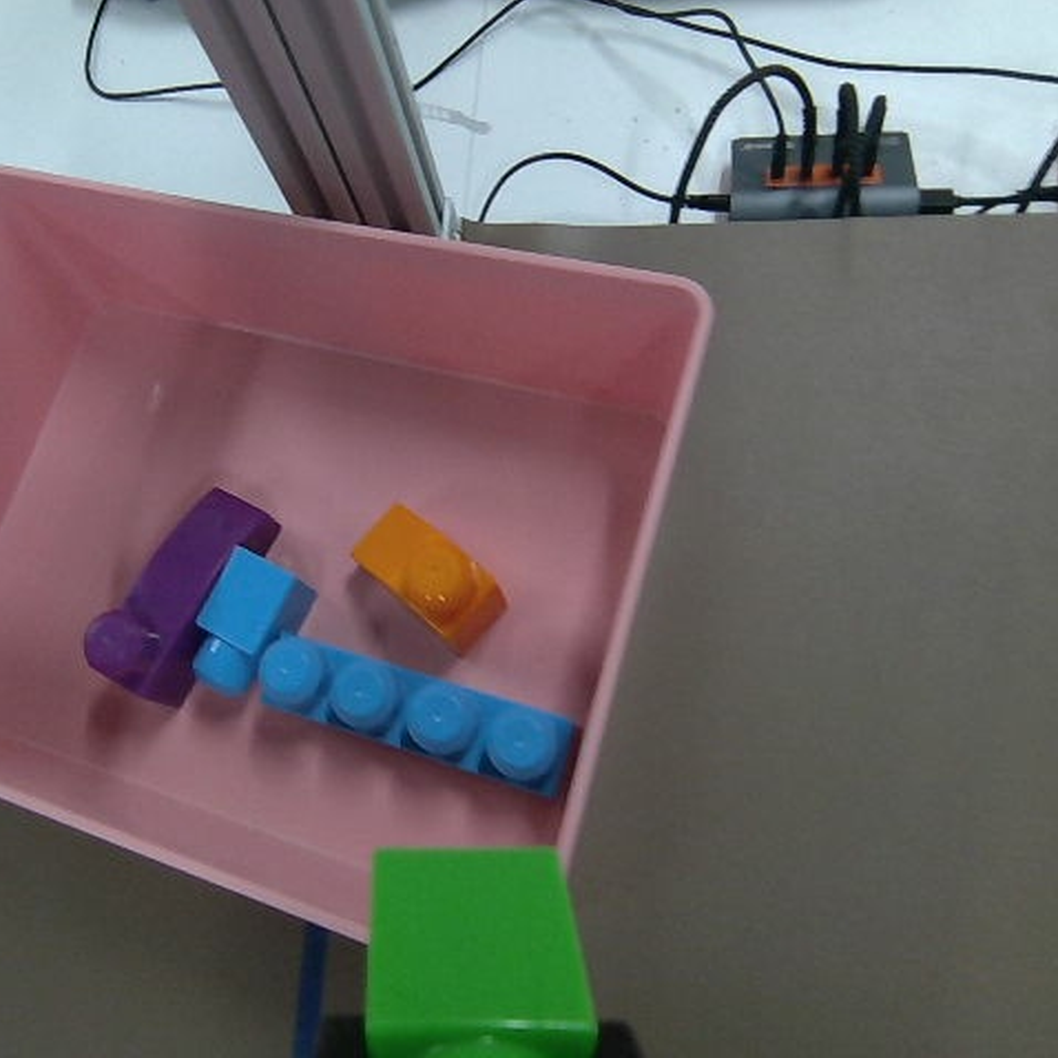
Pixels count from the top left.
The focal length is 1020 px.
Which way, left or right, should the orange block located at <445, 587> be dragged across the image to reach the box located at <107, 355>? -> left
The orange block located at <445, 587> narrower than 4.6 centimetres? -> yes
Given the box located at <107, 355>, is the orange block located at <445, 587> down or up from it in the picture? -> down
